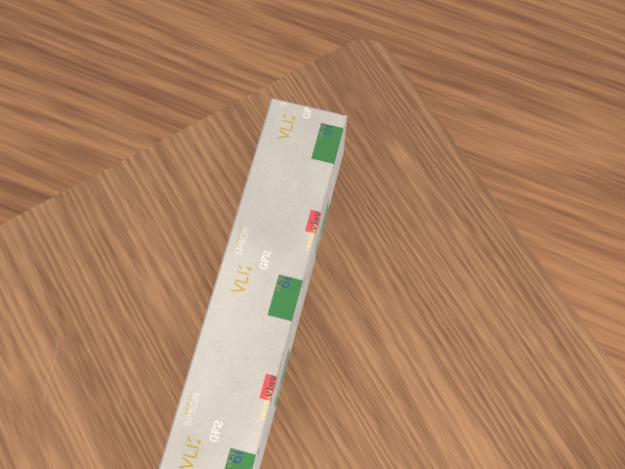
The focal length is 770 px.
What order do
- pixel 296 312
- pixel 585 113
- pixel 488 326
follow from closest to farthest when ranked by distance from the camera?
pixel 296 312 < pixel 488 326 < pixel 585 113

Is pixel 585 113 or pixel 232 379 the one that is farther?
pixel 585 113

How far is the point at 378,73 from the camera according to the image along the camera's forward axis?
0.439 m

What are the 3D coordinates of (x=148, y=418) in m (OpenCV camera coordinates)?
(-0.081, 0.091, 0.379)

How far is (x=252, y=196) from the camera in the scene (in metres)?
0.366

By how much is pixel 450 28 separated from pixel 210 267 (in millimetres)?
198

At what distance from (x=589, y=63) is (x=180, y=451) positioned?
310 mm

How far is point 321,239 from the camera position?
408 mm

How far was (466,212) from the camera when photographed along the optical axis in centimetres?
41.3

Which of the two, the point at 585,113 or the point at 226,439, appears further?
the point at 585,113

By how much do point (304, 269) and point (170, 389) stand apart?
95mm

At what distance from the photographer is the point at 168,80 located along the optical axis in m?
0.438

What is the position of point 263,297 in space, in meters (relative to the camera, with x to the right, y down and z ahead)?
(-0.023, 0.029, 0.351)

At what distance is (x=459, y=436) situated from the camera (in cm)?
37.7

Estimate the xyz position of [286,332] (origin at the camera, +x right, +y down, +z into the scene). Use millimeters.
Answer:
(-12, 44, 345)

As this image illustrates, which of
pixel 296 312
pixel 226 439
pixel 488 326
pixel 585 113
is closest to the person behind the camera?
pixel 226 439

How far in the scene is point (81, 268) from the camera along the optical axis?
40.3 cm

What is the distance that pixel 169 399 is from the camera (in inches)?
15.04

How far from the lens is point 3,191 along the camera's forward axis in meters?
0.417

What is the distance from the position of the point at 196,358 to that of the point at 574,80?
0.265 m

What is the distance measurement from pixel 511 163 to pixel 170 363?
212 millimetres

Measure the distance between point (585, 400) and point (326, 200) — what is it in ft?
0.533
